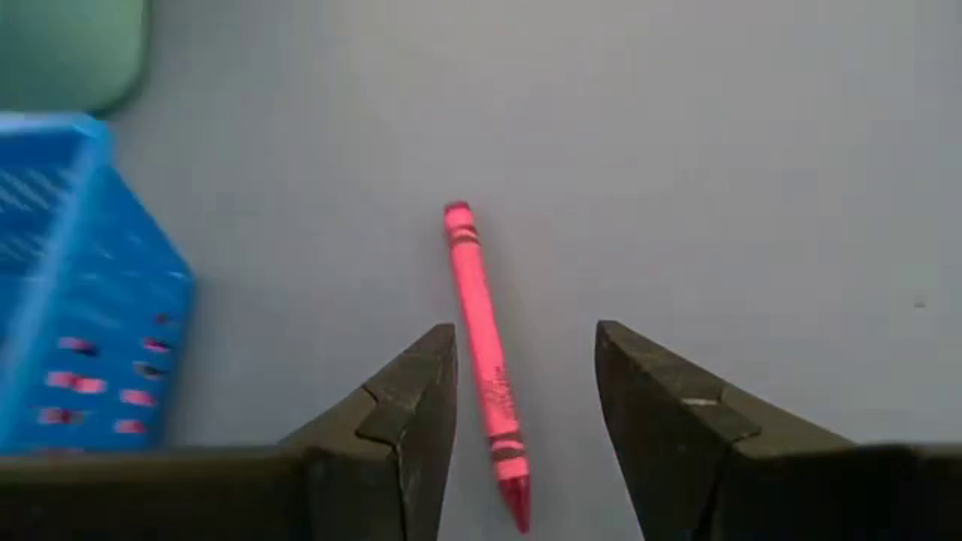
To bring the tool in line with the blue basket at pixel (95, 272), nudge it left.
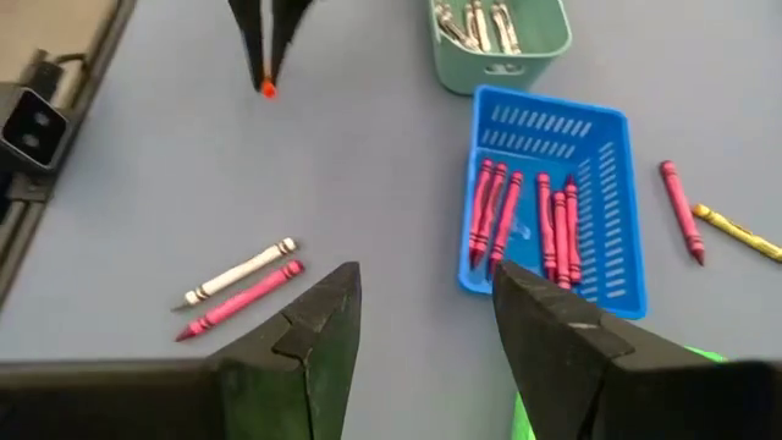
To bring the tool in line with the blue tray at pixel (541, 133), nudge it right.
